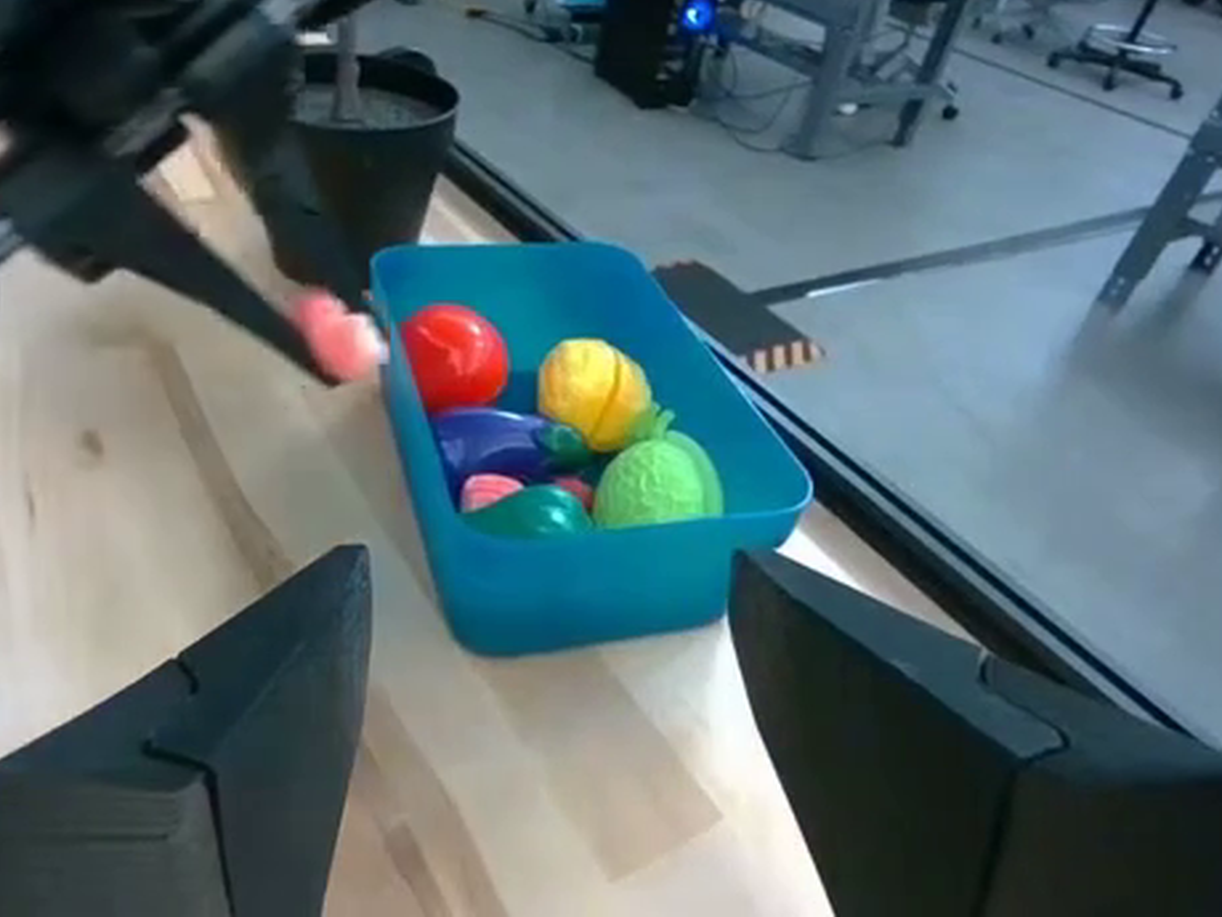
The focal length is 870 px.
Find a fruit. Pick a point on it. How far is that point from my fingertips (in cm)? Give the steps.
Where the fingertips would meet: at (574, 582), depth: about 10.9 cm
Fruit: at (593, 386), depth: about 36.7 cm
Ahead = object depth - fingertip depth = 36.7 - 10.9 = 25.8 cm
Right of the fingertips: about 3.3 cm
Down from the fingertips: about -3.9 cm
Total distance = sqrt(ahead^2 + right^2 + down^2) = sqrt(25.8^2 + 3.3^2 + (-3.9)^2) = 26.3 cm
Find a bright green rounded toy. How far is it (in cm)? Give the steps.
Pixel: (660, 487)
Edges: (604, 474), (709, 461)
Size in pixels = sqrt((709 - 604)^2 + (474 - 461)^2) = 106 px
Physical size: about 4.0 cm
Depth = focal length * physical size / size in pixels = 870 * 4.0 / 106 = 32.8 cm
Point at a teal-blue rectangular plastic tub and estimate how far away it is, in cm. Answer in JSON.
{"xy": [535, 594], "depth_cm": 27.7}
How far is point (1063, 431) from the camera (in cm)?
195.5
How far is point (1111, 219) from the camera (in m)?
2.996
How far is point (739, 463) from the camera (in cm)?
32.1
